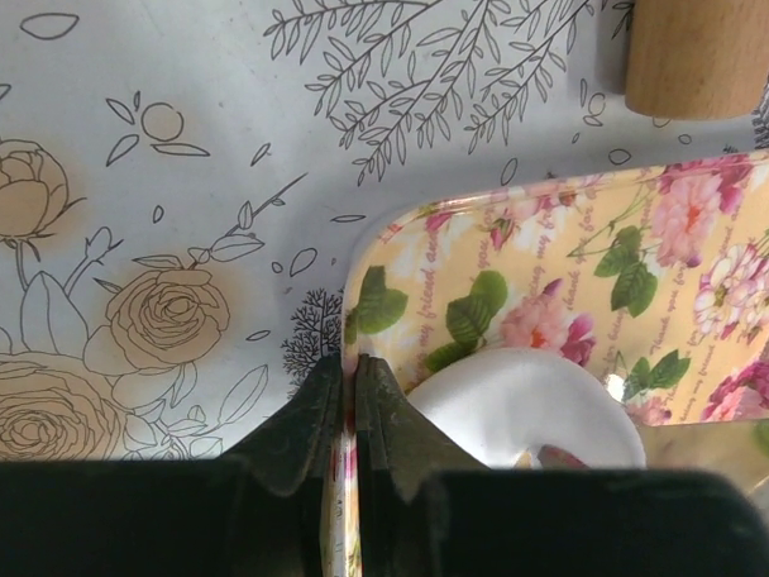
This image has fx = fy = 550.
Measured only along the gripper's pointing direction, how far away from the fingertips is the brown wooden handle? Report lengths in millimetres.
Answer: About 38 millimeters.
Should the jaws be shifted right to match up with the brown wooden handle?
Answer: Yes.
